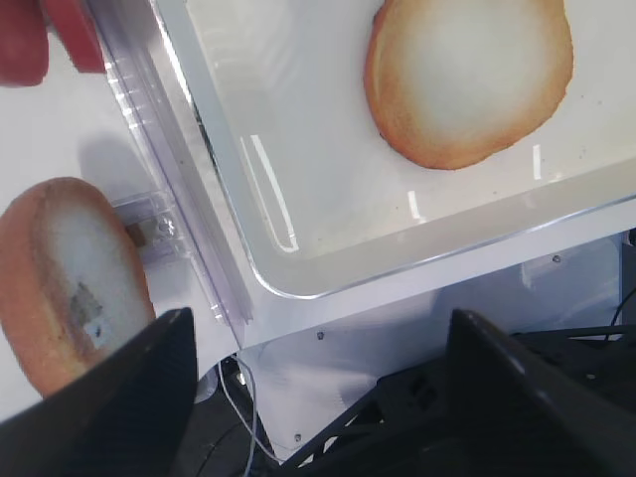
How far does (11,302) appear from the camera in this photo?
0.493 feet

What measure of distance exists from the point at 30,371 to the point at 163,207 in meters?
0.103

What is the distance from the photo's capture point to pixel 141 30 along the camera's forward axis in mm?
210

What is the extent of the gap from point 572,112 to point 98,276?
24.1 centimetres

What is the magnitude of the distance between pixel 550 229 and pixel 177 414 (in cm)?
24.4

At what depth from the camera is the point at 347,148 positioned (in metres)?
0.247

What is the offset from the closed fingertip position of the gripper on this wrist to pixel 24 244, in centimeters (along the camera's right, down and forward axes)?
(-9.4, -1.9, 3.4)

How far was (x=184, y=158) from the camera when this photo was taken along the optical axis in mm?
235

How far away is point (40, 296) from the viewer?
152 millimetres

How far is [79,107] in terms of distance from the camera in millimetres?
219

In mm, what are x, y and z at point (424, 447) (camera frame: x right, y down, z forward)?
(88, 192, 407)

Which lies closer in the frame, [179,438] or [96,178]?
[179,438]

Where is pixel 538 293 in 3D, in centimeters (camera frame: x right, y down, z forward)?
(25.5, 9.0, 57.2)

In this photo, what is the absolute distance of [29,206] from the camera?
16.7cm

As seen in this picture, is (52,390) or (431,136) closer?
(52,390)

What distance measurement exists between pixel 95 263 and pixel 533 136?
0.220 metres

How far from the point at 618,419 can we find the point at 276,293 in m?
0.187

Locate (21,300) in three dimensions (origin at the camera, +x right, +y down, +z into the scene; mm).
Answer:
(-91, 26, 150)

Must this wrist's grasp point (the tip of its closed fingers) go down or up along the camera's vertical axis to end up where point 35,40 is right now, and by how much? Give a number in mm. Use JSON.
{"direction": "up", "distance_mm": 86}

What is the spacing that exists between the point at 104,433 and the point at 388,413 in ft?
1.479

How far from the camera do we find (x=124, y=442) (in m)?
0.081

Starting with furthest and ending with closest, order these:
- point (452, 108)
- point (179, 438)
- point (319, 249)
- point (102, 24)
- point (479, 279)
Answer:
1. point (479, 279)
2. point (319, 249)
3. point (452, 108)
4. point (102, 24)
5. point (179, 438)

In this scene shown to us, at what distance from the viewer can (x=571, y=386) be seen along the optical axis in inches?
3.24

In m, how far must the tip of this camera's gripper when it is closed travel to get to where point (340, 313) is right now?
0.170

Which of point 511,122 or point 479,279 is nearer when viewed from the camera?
point 511,122

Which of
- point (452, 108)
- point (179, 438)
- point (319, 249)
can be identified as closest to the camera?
point (179, 438)

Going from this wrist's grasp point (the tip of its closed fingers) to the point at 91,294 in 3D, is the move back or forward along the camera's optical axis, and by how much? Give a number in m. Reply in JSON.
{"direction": "forward", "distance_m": 0.057}
